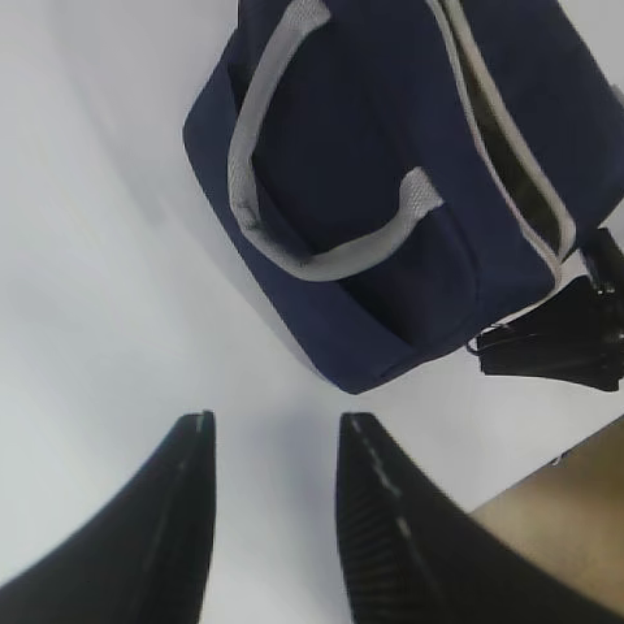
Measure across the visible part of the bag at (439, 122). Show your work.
Real span: about 23.6 cm
Endpoints: (234, 242), (581, 39)
Apparent span = sqrt((581 - 234)^2 + (242 - 39)^2) = 402 px
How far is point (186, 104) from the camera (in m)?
0.523
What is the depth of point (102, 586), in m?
0.066
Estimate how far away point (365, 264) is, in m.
0.306
